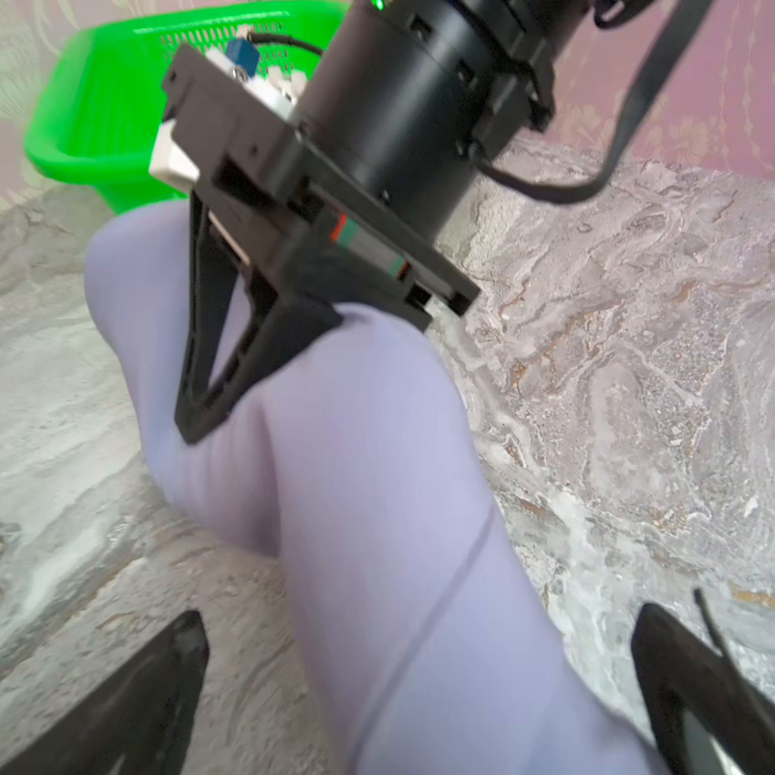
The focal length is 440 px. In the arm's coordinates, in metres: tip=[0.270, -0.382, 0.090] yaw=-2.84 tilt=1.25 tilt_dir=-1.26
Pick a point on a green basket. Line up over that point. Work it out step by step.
Green basket: at (92, 130)
Spot straight below the gripper: (424, 704)
Gap right in the image ≈ -0.232 m
Gap up in the image ≈ 0.301 m
Image right, in the arm's axes = (cos(yaw), sin(yaw)) = (cos(-2.84), sin(-2.84)) = (-0.955, -0.297)
Image up, in the arm's axes = (-sin(yaw), cos(yaw)) = (0.297, -0.955)
Move = gap right · image right + gap up · image up = -0.232 · (-0.955, -0.297) + 0.301 · (0.297, -0.955) = (0.311, -0.219) m
Goal = tip + move = (0.270, -0.382) + (0.311, -0.219) = (0.581, -0.601) m
Distance to move = √(0.311² + (-0.219)²) = 0.380 m
Lined up before moving (within 0.02 m)? 0.380 ≥ 0.02, so no
